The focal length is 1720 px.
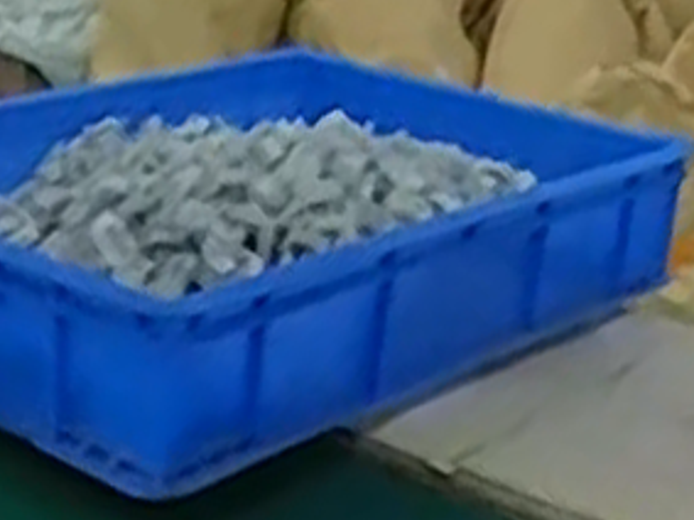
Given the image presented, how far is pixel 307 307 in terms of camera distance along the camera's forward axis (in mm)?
1004

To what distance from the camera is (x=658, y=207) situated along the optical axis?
1319mm

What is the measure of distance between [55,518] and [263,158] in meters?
0.279

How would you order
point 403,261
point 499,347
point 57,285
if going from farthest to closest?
1. point 499,347
2. point 403,261
3. point 57,285

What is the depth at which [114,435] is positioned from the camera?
3.260ft

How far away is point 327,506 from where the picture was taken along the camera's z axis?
1.065m

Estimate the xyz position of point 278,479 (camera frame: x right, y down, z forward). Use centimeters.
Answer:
(-4.2, 13.5, 107.0)

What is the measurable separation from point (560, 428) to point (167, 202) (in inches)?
11.92

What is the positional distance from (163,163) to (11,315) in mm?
301

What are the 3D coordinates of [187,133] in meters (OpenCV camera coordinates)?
(-0.131, -0.104, 1.413)

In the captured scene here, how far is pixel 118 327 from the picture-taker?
961 mm

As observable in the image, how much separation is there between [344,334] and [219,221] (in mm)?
151

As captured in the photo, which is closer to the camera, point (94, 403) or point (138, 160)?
point (94, 403)

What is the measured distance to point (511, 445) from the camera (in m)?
1.085

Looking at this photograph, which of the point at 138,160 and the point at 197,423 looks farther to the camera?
the point at 138,160

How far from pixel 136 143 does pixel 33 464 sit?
0.299 m

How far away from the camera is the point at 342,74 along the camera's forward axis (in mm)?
1568

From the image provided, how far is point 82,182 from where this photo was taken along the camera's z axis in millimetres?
1281

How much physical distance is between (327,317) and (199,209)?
17.1 cm

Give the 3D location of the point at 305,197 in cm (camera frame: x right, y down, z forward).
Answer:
(-2.8, -4.2, 115.0)

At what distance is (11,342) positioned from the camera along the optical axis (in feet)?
3.295

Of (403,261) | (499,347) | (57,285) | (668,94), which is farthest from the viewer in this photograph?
(668,94)
